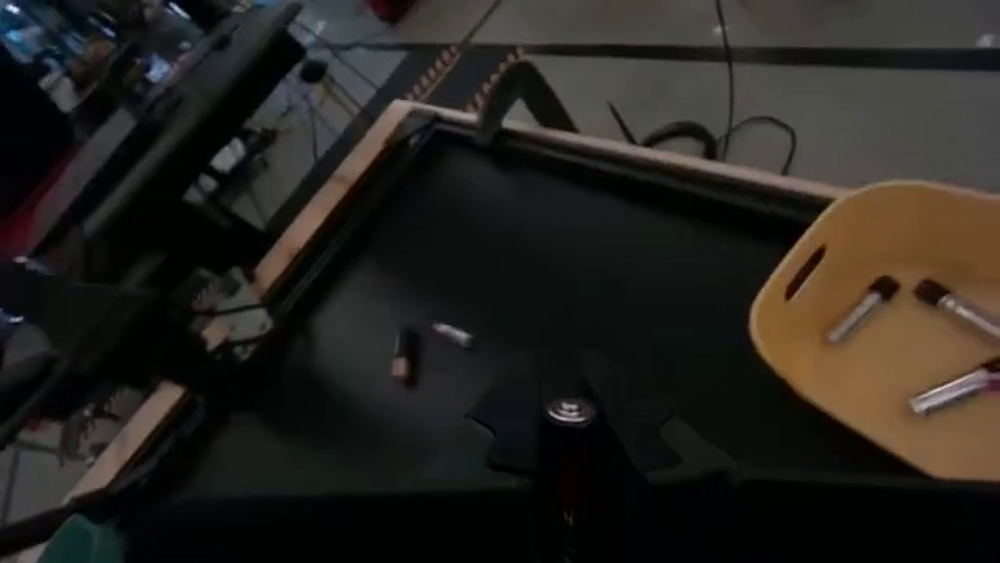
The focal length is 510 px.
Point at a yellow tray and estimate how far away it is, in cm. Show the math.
Location: (911, 232)
Edge pixels: (875, 185), (875, 443)
Size in the image = 443 - 185 = 258 px
Real size ≈ 11.3 cm
Depth = focal length * real size / size in the image = 510 * 11.3 / 258 = 22.3 cm
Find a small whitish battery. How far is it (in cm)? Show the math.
Location: (883, 288)
Edge pixels: (830, 342), (893, 279)
Size in the image = sqrt((893 - 830)^2 + (342 - 279)^2) = 89 px
Real size ≈ 4.4 cm
Depth = focal length * real size / size in the image = 510 * 4.4 / 89 = 25.2 cm
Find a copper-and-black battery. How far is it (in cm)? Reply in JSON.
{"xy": [564, 459], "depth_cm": 8.5}
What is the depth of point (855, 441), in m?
0.234
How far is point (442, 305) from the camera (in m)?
0.440
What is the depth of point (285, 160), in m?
3.381
